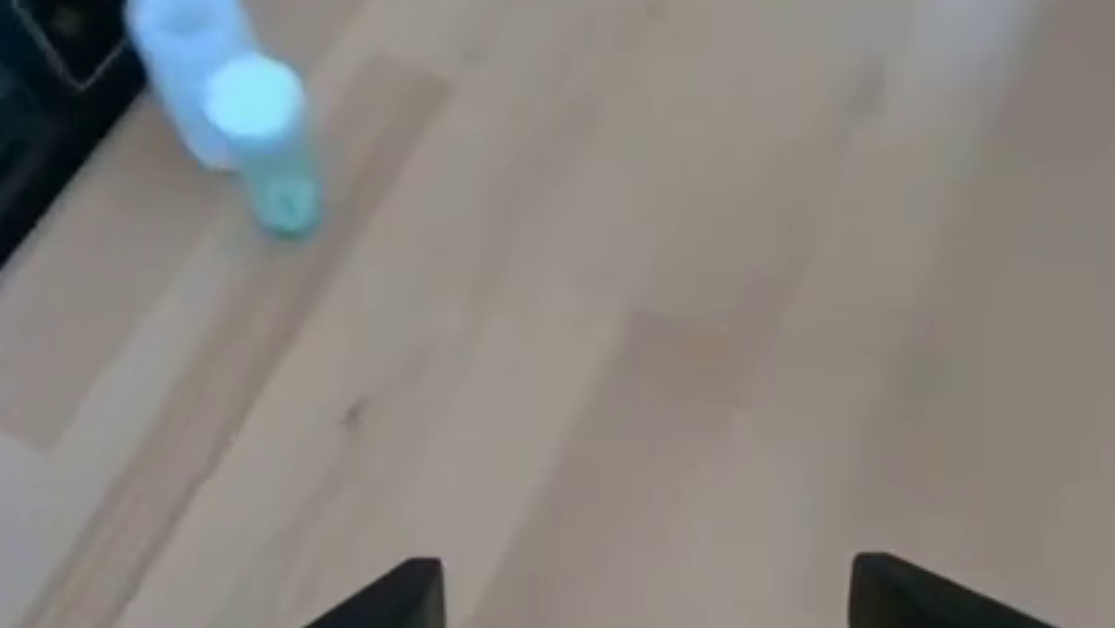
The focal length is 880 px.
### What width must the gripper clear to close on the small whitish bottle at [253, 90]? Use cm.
2.4

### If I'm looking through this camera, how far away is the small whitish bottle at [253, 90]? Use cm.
24.5

